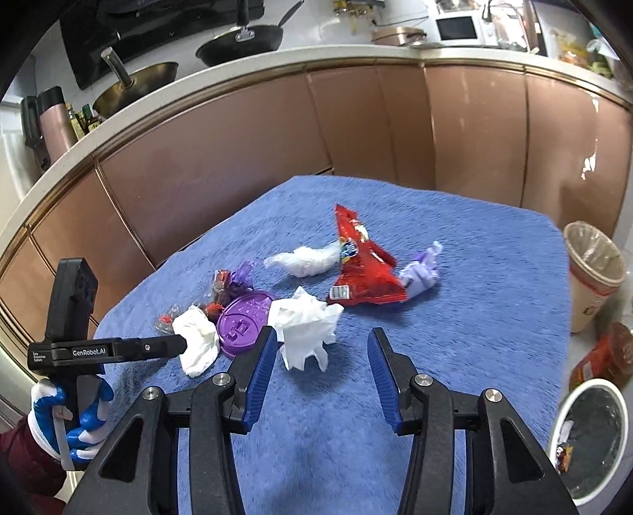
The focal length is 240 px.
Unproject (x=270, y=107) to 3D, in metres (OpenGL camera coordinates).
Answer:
(-0.130, 0.405, -0.506)

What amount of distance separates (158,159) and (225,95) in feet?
0.695

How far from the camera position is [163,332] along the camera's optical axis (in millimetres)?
245

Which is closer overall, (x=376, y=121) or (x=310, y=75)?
(x=310, y=75)

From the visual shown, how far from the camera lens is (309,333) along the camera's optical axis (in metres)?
0.155

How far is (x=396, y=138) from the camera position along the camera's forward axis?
0.792 metres

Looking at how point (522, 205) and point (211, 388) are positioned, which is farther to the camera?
point (522, 205)

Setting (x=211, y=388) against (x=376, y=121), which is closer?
(x=211, y=388)

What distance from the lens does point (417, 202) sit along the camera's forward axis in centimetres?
34.5

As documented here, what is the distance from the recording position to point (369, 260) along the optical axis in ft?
0.657

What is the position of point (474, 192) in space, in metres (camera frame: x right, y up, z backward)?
(0.690, 0.346, -0.912)

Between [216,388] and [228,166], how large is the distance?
1.868ft

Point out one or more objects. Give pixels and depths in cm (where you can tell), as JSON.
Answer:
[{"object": "oil bottle", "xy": [605, 356]}, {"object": "white bucket", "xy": [589, 435]}, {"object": "lined beige trash bin", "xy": [593, 278]}, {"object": "red bag", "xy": [360, 270], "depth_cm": 20.5}, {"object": "lid", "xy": [246, 320], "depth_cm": 23.6}, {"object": "lavender wrapper", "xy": [421, 274], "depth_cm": 20.5}]

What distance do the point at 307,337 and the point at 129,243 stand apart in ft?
1.779

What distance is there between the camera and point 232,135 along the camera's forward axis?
492mm

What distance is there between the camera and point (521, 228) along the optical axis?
9.59 inches

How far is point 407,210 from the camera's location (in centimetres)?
33.6

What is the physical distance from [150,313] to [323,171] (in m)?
0.589
